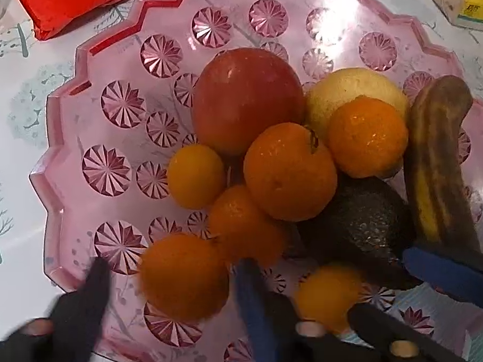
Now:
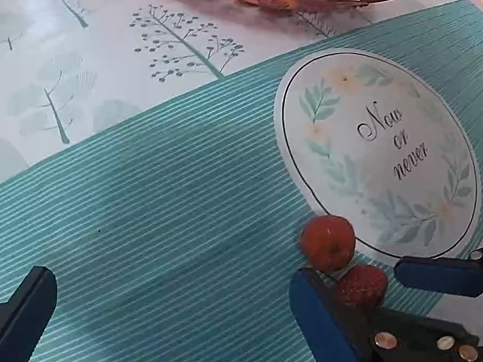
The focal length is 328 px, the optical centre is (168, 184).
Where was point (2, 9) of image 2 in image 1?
out of view
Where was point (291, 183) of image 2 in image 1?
out of view
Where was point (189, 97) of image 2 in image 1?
out of view
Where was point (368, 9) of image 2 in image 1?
hidden
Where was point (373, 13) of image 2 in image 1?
hidden
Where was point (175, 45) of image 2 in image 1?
hidden
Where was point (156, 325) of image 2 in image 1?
out of view
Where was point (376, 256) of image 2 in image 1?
out of view
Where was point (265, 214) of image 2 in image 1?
out of view
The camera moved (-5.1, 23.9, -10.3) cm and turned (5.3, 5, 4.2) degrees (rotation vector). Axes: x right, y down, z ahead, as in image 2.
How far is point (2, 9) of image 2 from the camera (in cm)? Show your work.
Same point in image 1: out of view, so can't triangulate
Estimated depth: about 33.3 cm
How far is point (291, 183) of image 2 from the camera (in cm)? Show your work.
Same point in image 1: out of view, so can't triangulate
Estimated depth: about 20.2 cm
